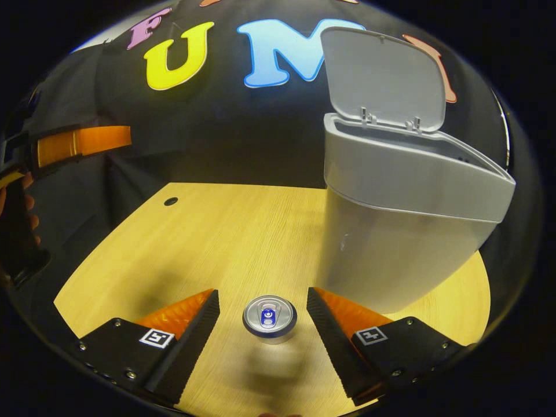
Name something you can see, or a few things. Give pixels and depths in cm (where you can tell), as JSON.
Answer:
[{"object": "pop can", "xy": [269, 317]}, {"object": "wooden desk", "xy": [214, 231], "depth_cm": 43.6}, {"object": "white desktop bin", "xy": [399, 231], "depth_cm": 13.3}]

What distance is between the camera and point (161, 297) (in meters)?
0.277

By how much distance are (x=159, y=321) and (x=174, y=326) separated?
12mm

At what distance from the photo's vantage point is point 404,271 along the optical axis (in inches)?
6.39

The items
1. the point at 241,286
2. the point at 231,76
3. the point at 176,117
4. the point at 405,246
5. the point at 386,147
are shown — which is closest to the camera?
the point at 386,147

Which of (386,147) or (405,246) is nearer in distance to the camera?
(386,147)

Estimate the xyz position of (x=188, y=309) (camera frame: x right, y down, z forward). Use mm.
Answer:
(-58, 76, 95)

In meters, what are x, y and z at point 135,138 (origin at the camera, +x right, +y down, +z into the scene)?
(-0.543, -0.321, 0.509)

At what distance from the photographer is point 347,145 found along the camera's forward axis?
0.114 metres

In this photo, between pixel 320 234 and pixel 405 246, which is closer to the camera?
pixel 405 246

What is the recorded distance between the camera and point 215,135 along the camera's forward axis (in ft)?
1.591

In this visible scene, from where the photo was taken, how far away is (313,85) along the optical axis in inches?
13.35

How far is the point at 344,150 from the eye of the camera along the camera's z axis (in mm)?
118

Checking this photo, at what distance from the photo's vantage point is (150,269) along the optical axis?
336mm

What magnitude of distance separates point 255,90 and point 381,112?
32.0 cm

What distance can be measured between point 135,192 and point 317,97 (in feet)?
2.381

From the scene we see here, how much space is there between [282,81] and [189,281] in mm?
549

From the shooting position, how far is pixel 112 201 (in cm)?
53.3
